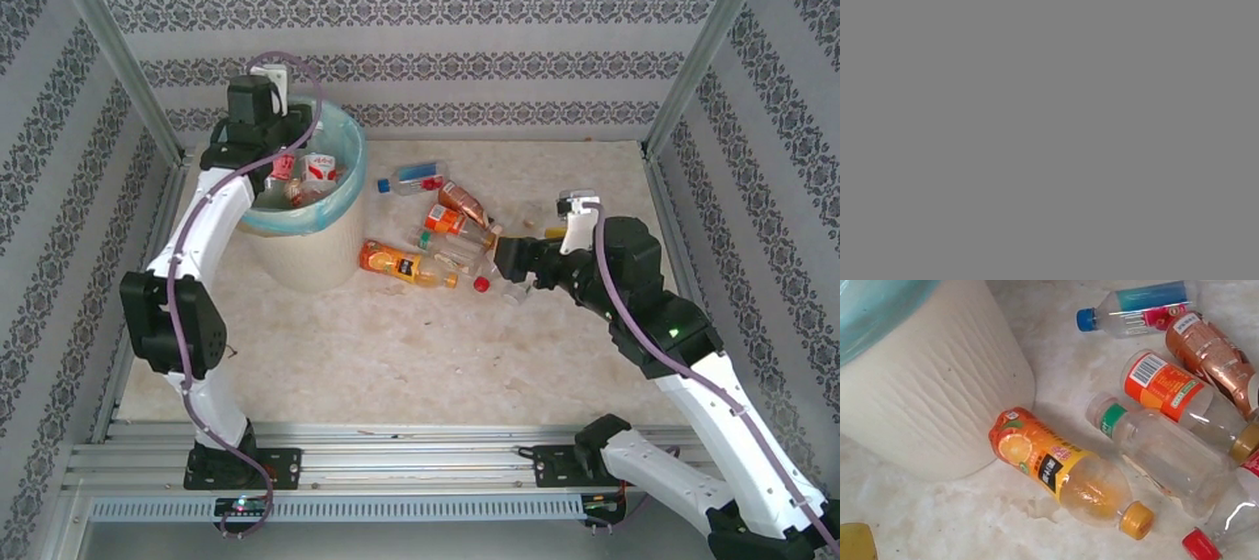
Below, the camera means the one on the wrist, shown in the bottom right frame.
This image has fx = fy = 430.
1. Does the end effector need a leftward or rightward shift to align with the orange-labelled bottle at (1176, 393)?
Right.
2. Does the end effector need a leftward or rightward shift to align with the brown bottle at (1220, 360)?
Right.
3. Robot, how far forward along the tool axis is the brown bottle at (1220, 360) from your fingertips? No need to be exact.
340 millimetres forward.
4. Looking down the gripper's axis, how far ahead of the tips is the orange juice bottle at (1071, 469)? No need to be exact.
Looks like 271 millimetres.
